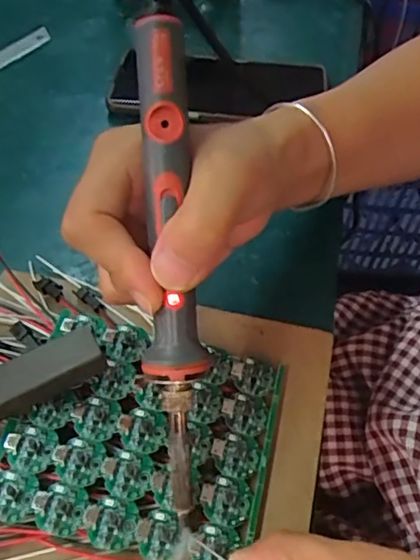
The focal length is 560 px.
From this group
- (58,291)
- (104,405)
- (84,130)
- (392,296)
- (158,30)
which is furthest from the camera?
(392,296)

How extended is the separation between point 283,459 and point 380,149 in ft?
0.596

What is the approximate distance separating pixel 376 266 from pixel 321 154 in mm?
880

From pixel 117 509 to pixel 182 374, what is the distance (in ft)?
0.233

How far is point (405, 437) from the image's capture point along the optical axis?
361mm

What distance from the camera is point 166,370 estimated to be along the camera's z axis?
213mm

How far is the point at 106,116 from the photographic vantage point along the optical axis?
0.434 meters

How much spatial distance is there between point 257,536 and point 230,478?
27mm

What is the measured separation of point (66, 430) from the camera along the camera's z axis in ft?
0.839

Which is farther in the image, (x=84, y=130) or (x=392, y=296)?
(x=392, y=296)

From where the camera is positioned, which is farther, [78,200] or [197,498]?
[197,498]

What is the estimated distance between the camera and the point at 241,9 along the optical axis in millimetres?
525

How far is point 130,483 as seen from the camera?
0.240m

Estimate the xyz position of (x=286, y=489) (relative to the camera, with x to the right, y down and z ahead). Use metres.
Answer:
(0.036, 0.097, 0.252)

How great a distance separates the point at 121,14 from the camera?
1.754 ft

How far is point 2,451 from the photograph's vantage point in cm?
24.5

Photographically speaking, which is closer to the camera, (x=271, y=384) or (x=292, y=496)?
(x=292, y=496)

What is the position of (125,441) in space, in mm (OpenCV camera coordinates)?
(-39, 75, 253)

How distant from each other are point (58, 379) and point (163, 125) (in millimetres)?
121

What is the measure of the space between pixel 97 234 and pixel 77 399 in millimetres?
96

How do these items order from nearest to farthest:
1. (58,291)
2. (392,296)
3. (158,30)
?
(158,30), (58,291), (392,296)

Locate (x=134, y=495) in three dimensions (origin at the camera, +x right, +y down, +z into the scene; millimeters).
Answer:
(-33, 94, 238)

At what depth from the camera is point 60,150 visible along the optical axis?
0.421 m
